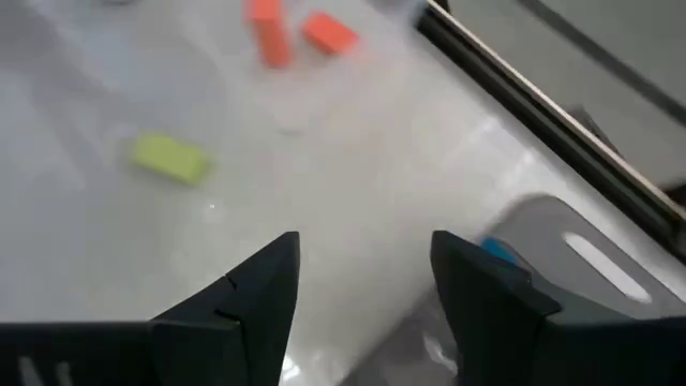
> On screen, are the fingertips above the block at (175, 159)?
no
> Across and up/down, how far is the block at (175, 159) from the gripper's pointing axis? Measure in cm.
15.5cm to the left; 2.6cm down
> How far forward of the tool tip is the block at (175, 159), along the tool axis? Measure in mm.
197mm
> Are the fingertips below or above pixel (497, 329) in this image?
above
